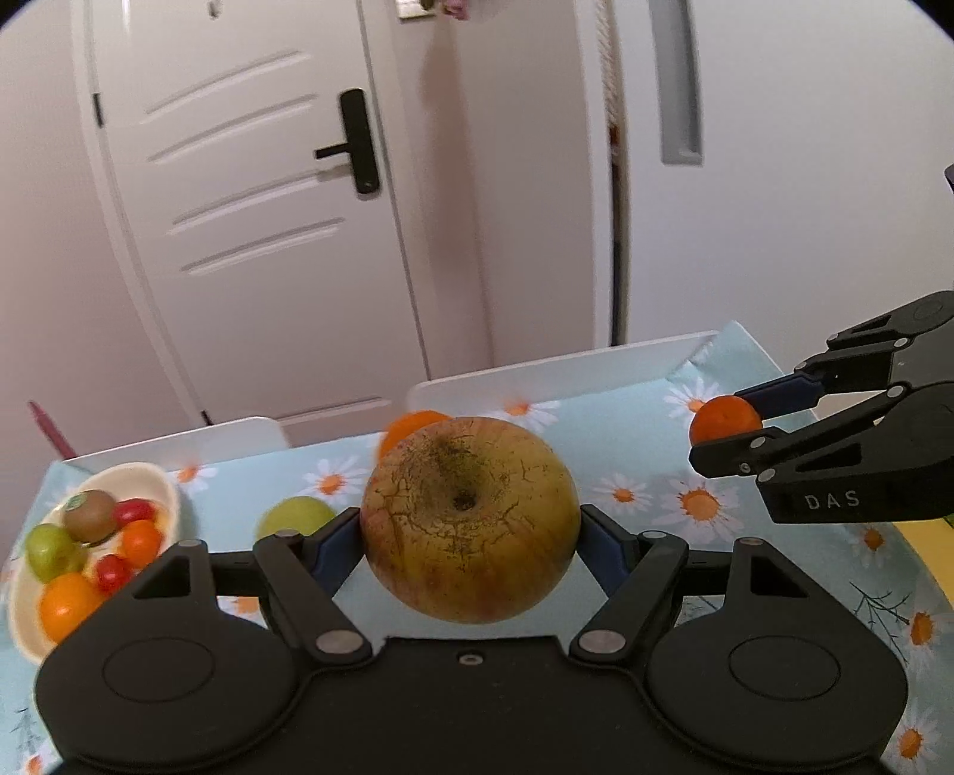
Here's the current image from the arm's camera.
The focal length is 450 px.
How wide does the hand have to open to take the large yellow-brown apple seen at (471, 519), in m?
approx. 0.06 m
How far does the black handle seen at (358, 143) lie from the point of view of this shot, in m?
approx. 0.91 m
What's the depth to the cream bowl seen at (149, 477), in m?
approx. 0.29 m
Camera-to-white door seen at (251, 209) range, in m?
approx. 0.96 m
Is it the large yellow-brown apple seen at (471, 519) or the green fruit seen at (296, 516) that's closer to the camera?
the large yellow-brown apple
